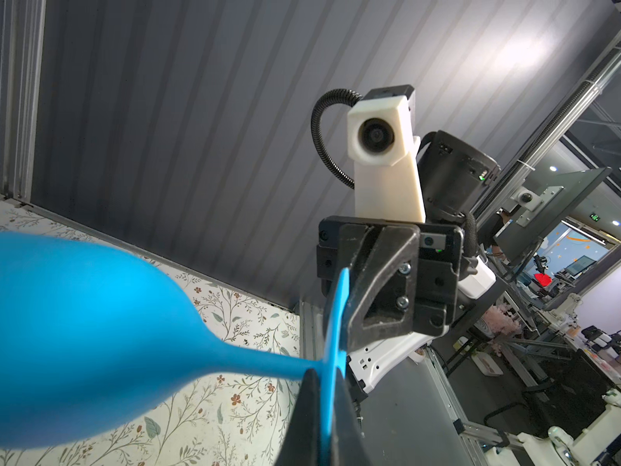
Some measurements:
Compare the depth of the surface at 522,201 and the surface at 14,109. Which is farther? The surface at 522,201, by depth.
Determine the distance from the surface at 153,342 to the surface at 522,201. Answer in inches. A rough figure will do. 33 inches or so.
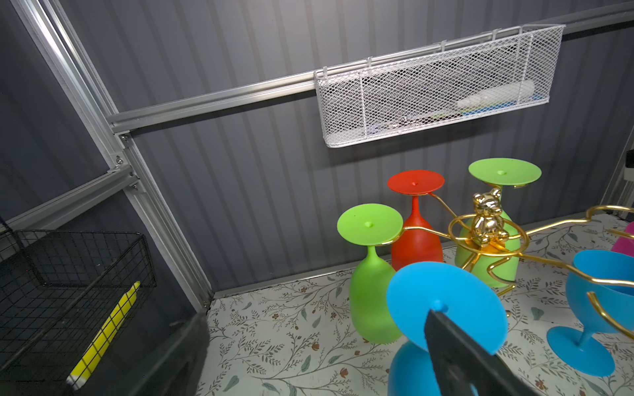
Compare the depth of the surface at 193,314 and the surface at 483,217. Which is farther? The surface at 193,314, by depth.
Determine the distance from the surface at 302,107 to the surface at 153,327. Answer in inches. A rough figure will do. 22 inches or so.
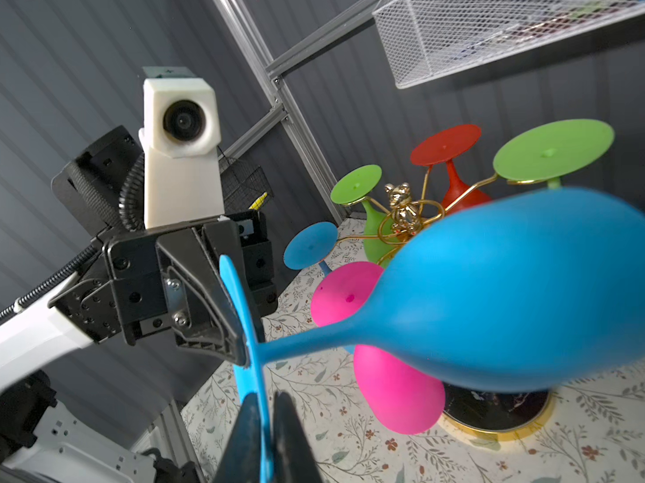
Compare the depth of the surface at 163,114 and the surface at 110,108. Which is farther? The surface at 110,108, by depth.
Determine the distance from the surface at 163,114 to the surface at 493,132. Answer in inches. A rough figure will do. 24 inches or so.
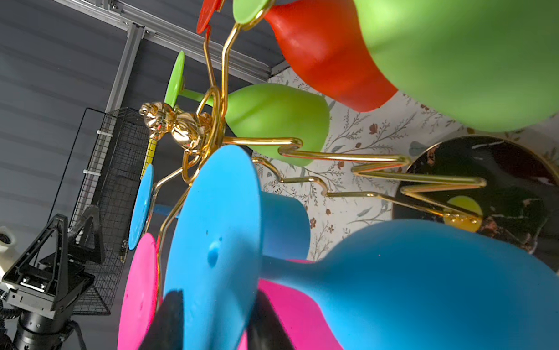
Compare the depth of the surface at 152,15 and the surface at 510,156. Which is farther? The surface at 152,15, by depth.
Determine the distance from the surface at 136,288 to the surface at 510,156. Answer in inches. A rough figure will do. 13 inches or so.
